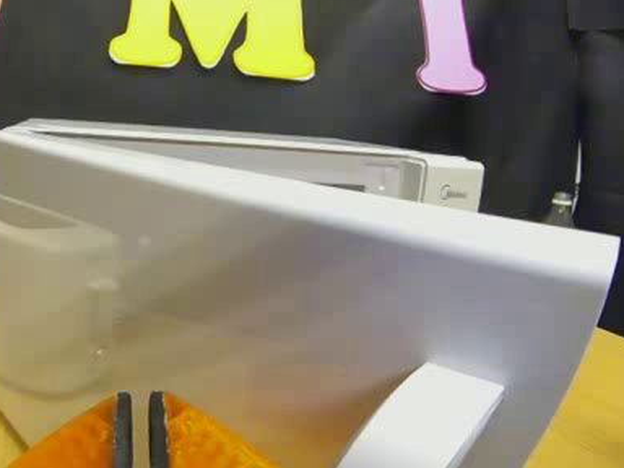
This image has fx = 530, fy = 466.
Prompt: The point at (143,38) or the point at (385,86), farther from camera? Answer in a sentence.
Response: In this photo, of the point at (143,38) and the point at (385,86), the more distant one is the point at (385,86).

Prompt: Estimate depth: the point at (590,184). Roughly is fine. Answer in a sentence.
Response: Relative to the camera, the point at (590,184) sits at a depth of 1108 mm.

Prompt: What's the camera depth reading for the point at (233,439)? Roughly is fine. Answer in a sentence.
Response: The point at (233,439) appears at a camera distance of 123 mm.

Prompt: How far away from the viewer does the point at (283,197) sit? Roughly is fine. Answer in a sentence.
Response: The distance between the lens and the point at (283,197) is 143 mm.

